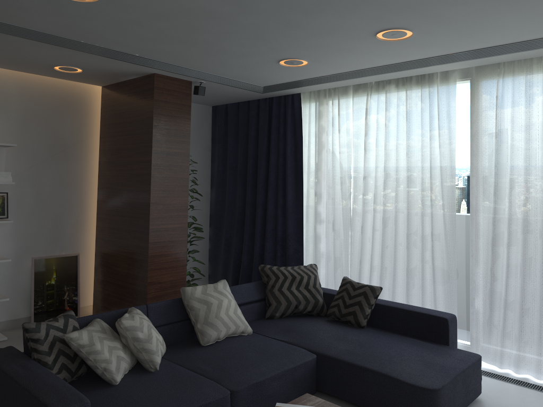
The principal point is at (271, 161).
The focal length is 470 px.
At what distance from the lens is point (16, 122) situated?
470cm

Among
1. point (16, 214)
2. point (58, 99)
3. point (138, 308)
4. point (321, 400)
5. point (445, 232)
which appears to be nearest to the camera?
point (321, 400)

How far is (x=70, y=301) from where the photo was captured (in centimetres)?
502

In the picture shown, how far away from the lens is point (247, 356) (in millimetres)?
3175

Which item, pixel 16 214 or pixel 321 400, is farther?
pixel 16 214

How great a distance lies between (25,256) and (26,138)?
1205 mm

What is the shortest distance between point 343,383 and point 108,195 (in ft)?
10.2

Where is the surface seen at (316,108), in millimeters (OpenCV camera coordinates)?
(513, -604, 5296)

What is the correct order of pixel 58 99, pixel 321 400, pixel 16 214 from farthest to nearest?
pixel 58 99 → pixel 16 214 → pixel 321 400

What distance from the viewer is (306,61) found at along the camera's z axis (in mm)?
4020

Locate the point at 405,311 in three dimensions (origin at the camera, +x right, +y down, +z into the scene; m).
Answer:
(1.09, 1.21, 3.80)

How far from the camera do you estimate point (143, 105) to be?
4.65m

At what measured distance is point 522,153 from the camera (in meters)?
3.86

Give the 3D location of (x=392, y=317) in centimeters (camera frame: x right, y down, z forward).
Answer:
(100, 129, 388)

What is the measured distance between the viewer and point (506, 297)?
3837 mm

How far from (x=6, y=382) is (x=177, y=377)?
92cm

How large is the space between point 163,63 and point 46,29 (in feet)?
3.48

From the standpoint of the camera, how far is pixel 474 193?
4185mm

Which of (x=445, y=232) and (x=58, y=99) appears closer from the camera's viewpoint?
(x=445, y=232)

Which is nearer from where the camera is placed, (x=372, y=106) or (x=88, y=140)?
(x=372, y=106)

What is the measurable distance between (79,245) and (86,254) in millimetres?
144

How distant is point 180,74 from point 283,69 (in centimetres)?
105

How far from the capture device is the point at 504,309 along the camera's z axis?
385 cm
